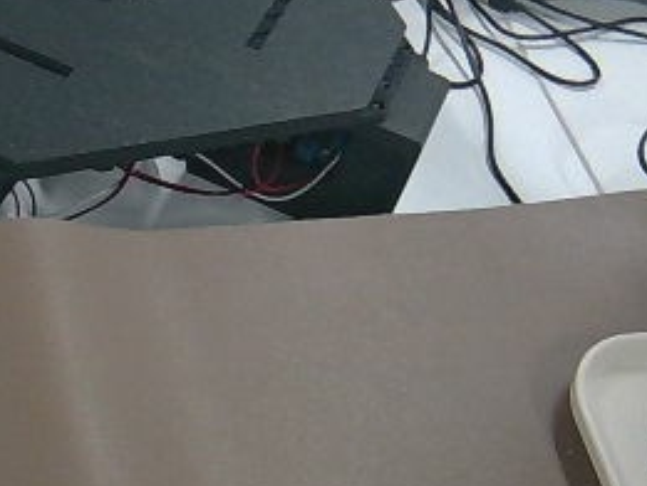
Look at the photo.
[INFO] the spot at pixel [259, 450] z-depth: 402 millimetres.
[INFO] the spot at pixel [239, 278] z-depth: 450 millimetres.
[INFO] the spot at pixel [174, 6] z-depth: 514 millimetres.
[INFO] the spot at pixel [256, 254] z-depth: 461 millimetres.
